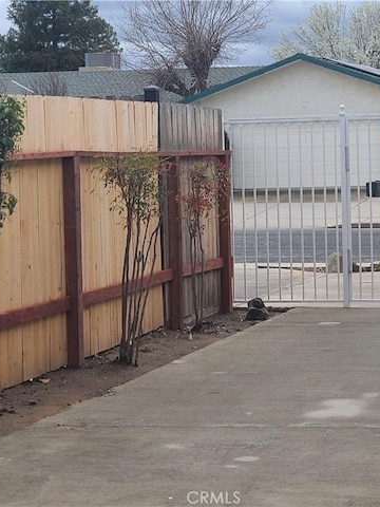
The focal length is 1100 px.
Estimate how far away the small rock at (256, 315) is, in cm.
1168.8
